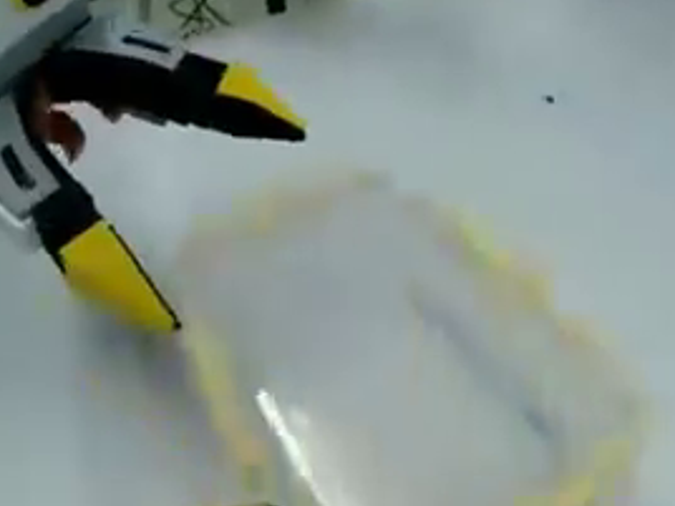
Prompt: How far is the container at x=414, y=388 from where the picture was taken in centimetres? Tell me briefly.
Response: In this image, the depth of the container at x=414, y=388 is roughly 23.5cm.

Prompt: From the camera's viewpoint, is the spot at x=127, y=169 closer in than the spot at x=250, y=247?
Response: No

Prompt: What distance separates the spot at x=134, y=227 from the camera in centimetres? Tell me briefly.
Response: The range from the camera to the spot at x=134, y=227 is 37.7cm.

Prompt: Please compute the straight-line distance between the spot at x=250, y=247 and the container at x=414, y=388. [centimetres] Tell me briefly.
Response: Straight-line distance, the spot at x=250, y=247 to the container at x=414, y=388: 14.3cm.

Prompt: What distance separates the spot at x=472, y=290 from the camera in centimetres? Tell me briefly.
Response: In camera coordinates, the spot at x=472, y=290 has a depth of 27.5cm.

Prompt: I want to know how far the spot at x=560, y=187 is from the camera. [centimetres] Tell me briefly.
Response: The z-distance from the camera to the spot at x=560, y=187 is 33.4cm.

Prompt: Does the spot at x=192, y=69 lie beyond 40cm of the camera?
Response: No

Prompt: Estimate the camera's range to the spot at x=520, y=205. [centimetres] Tell me briefly.
Response: Relative to the camera, the spot at x=520, y=205 sits at a depth of 32.5cm.

